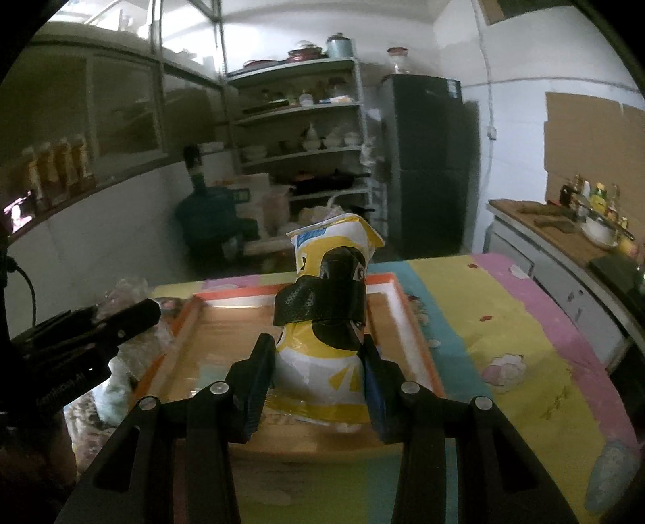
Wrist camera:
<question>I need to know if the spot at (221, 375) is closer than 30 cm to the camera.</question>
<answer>yes</answer>
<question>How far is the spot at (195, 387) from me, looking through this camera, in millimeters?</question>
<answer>around 237 mm</answer>
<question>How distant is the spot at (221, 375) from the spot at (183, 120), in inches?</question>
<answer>around 60.0 in</answer>
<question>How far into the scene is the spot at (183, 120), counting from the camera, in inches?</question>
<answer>around 43.5 in</answer>
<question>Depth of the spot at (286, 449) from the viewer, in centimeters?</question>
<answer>around 17.4 cm</answer>
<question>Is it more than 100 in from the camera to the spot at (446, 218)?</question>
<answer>no</answer>
